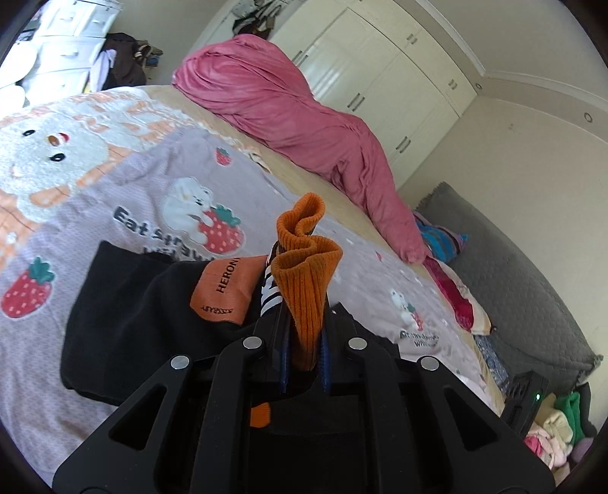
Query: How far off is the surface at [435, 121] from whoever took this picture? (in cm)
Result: 234.9 cm
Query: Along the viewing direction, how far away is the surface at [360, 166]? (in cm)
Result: 120.2 cm
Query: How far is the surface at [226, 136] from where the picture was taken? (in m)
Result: 0.723 m
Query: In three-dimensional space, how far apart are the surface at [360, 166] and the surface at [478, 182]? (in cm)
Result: 167.8 cm
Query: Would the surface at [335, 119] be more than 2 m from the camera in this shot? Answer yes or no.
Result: no
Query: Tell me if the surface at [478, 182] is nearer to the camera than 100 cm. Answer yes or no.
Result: no
